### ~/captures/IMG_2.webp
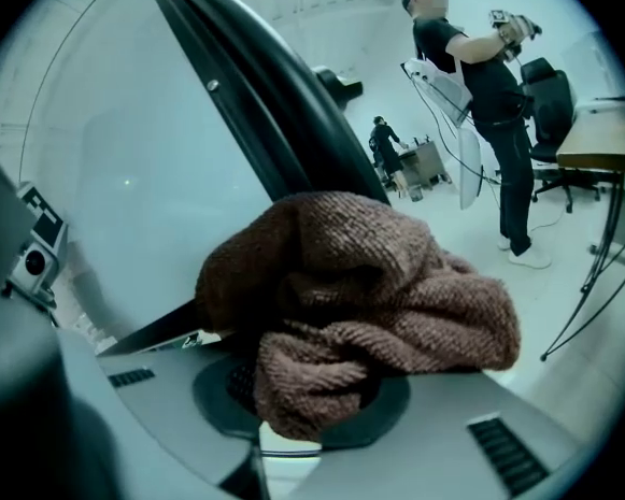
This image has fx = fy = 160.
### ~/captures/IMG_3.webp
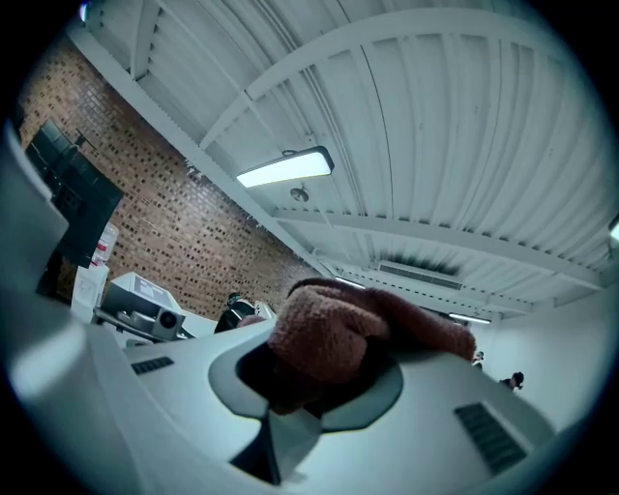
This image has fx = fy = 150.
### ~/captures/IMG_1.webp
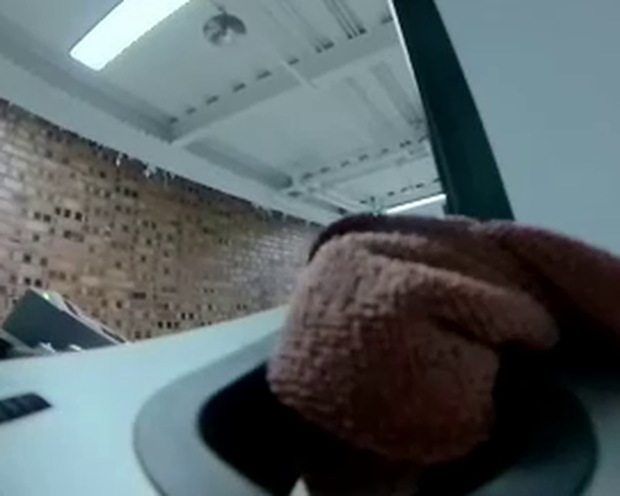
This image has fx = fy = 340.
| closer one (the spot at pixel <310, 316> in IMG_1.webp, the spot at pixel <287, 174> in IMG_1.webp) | the spot at pixel <310, 316> in IMG_1.webp |
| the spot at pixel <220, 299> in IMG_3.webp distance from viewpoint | 216 cm |
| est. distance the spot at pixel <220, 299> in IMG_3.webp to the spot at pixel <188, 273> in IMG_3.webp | 70 cm |
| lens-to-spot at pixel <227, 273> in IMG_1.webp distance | 296 cm |
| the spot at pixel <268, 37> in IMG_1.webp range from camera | 179 cm |
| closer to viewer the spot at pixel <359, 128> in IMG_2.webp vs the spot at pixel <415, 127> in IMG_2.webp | the spot at pixel <415, 127> in IMG_2.webp |
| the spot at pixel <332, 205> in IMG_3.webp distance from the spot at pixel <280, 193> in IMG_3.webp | 84 cm |
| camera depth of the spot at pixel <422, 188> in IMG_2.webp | 256 cm |
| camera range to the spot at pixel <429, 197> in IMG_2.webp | 216 cm |
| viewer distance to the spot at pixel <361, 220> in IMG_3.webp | 176 cm |
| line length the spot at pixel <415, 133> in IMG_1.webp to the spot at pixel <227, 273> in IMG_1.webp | 206 cm |
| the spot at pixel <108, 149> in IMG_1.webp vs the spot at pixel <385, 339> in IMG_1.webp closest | the spot at pixel <385, 339> in IMG_1.webp |
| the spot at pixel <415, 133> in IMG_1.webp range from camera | 299 cm |
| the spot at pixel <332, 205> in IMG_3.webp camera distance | 190 cm |
